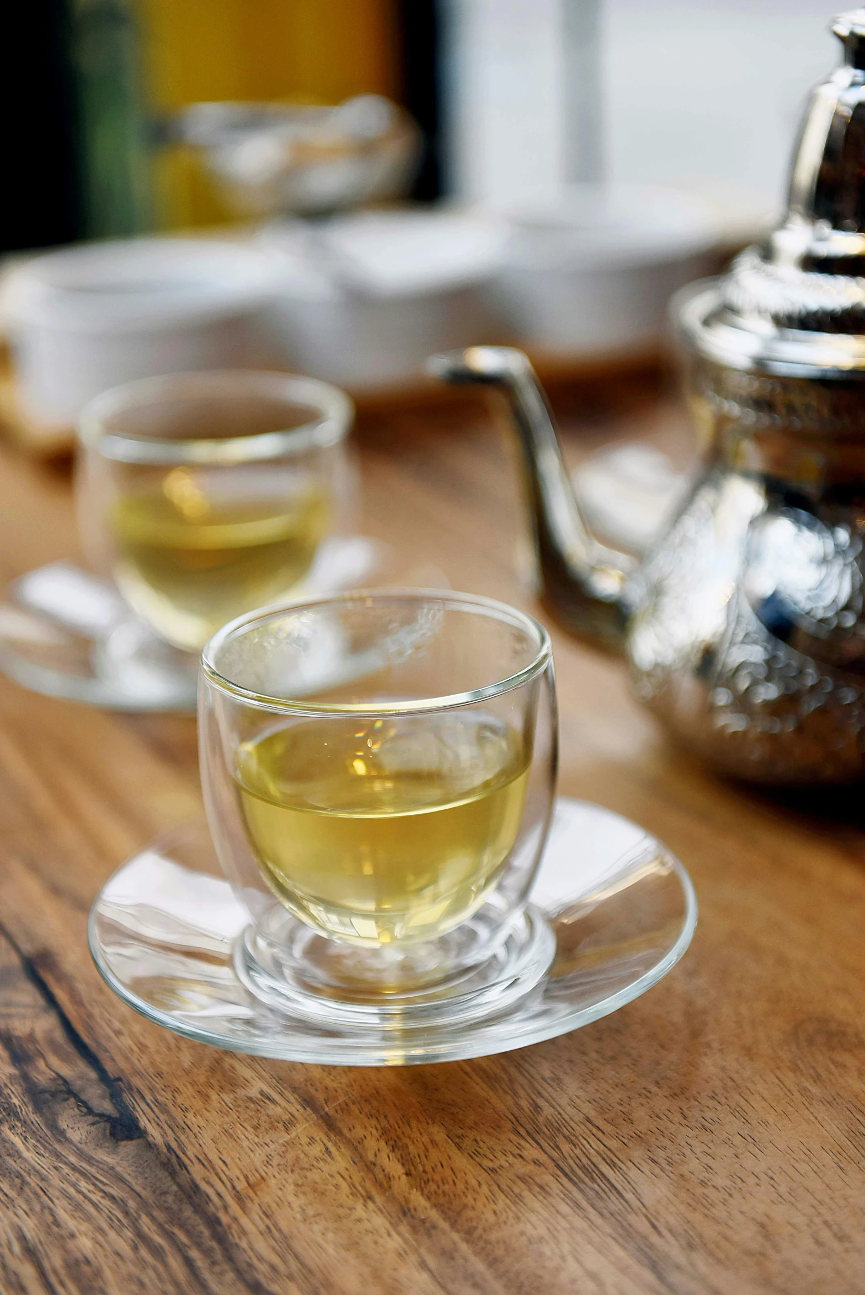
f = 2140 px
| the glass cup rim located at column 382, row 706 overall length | 0.074m |
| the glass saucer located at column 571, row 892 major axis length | 0.128m |
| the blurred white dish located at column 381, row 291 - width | 0.101m |
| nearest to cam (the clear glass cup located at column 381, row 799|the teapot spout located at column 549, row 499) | The clear glass cup |
